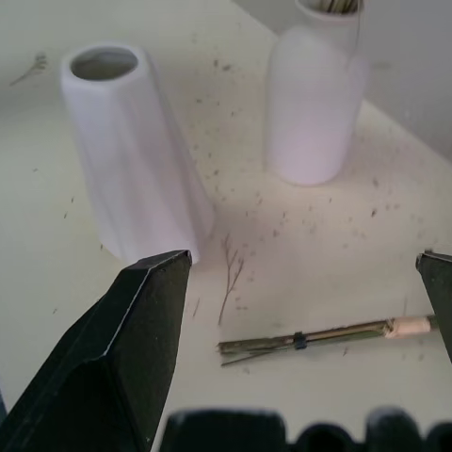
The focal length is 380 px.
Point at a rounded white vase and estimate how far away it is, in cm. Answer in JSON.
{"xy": [318, 71], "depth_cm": 24.4}
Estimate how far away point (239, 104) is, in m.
0.39
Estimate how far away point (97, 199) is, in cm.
21.3
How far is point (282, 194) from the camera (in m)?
0.32
